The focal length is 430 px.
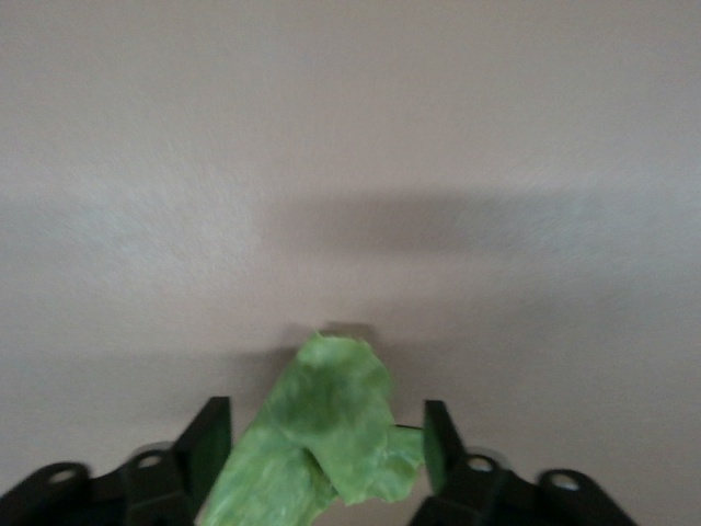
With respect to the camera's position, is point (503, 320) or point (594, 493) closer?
point (594, 493)

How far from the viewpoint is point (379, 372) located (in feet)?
0.612

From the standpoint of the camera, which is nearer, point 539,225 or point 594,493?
point 594,493

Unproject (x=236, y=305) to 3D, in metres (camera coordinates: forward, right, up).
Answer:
(0.191, -0.053, -0.017)

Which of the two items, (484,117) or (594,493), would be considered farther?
(484,117)

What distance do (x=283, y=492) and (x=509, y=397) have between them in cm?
11.5

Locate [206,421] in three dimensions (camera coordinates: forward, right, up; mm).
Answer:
(132, -46, -48)

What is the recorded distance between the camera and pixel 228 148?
183 mm

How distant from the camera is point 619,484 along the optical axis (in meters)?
0.214

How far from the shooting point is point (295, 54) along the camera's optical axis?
18.1 centimetres

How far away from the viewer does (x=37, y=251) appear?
0.183 meters

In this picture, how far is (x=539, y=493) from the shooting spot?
0.326ft

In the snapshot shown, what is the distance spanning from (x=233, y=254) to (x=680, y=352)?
221 millimetres

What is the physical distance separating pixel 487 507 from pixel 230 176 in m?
0.155

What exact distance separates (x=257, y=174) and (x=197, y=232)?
37 mm

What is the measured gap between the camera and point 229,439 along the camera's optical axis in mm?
139

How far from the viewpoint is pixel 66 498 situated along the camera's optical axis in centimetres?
9.8

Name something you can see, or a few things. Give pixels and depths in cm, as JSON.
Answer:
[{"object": "lettuce", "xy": [329, 427], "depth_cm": 18.1}]
